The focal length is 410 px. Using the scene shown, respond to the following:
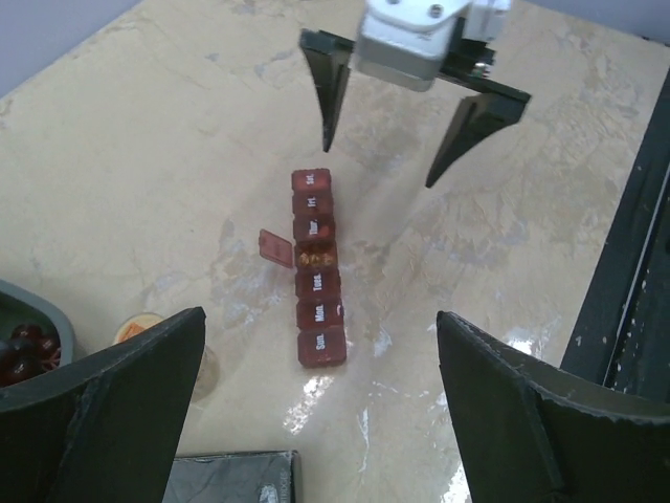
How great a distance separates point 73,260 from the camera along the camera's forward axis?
397 millimetres

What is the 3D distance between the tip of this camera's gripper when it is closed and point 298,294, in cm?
20.8

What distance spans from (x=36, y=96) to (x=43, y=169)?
0.416 ft

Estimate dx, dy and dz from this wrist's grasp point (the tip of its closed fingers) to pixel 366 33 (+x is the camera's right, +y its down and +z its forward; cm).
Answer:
(1.9, -12.2, 3.1)

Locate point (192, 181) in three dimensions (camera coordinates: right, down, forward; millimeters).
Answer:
(-162, -79, 442)

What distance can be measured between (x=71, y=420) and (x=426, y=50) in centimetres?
18.1

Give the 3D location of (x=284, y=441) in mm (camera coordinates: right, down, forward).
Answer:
(-45, 147, 319)

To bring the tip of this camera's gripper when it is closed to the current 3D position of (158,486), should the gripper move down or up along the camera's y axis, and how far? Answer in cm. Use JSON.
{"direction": "down", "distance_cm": 3.8}

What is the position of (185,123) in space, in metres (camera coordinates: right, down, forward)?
(-0.186, -0.157, 0.483)

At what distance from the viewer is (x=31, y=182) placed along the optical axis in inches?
17.43

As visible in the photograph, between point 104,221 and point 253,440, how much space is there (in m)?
0.271

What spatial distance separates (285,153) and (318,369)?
0.244 m

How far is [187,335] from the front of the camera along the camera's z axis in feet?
0.424

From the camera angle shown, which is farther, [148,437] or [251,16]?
[251,16]

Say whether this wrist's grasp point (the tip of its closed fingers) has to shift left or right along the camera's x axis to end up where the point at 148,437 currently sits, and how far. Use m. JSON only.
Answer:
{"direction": "left", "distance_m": 0.041}

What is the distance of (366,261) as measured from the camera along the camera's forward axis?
39.4cm

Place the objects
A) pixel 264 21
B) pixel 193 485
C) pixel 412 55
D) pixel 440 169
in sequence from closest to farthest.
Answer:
pixel 412 55
pixel 193 485
pixel 440 169
pixel 264 21

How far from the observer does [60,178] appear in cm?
44.6

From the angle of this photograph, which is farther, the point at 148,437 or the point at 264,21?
the point at 264,21

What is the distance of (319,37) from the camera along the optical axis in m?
0.236

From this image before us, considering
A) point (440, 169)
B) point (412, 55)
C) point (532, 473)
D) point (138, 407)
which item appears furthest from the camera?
point (440, 169)

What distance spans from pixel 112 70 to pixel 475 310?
0.538 m

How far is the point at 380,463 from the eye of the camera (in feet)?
1.022

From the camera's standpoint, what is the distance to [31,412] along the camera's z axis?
0.209 feet

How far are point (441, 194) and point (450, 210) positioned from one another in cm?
2.1

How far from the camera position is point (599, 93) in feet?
1.645

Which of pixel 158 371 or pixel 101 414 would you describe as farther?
pixel 158 371
